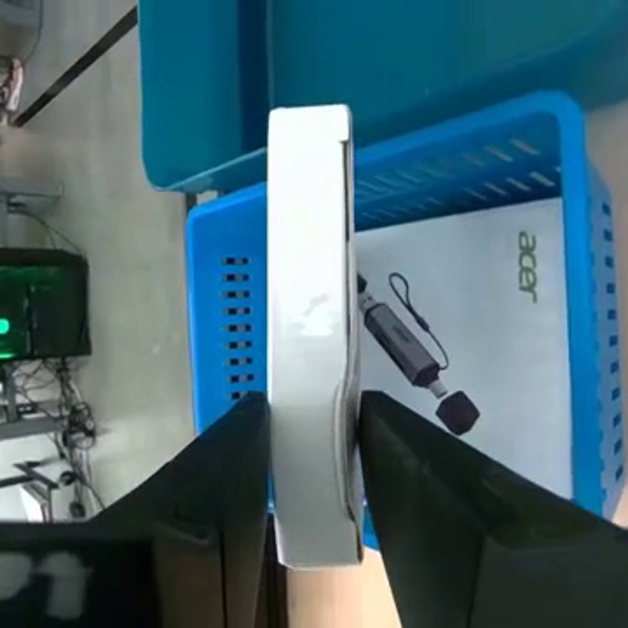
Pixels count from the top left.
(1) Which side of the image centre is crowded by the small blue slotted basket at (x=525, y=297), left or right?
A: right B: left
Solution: A
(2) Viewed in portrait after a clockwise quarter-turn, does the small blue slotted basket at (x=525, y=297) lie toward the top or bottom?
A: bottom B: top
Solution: A
